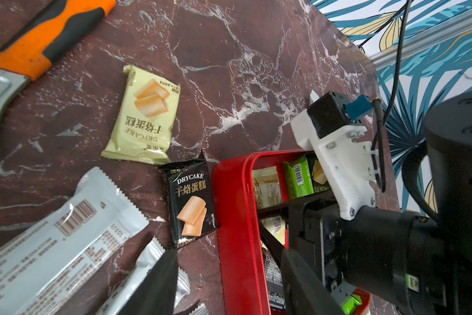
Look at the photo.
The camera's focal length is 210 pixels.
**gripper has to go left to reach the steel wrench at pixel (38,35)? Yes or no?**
yes

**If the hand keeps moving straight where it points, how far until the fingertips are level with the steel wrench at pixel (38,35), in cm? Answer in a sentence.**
Projected onto the approach axis, the distance from the fingertips to the steel wrench at pixel (38,35) comes to 9.7 cm.

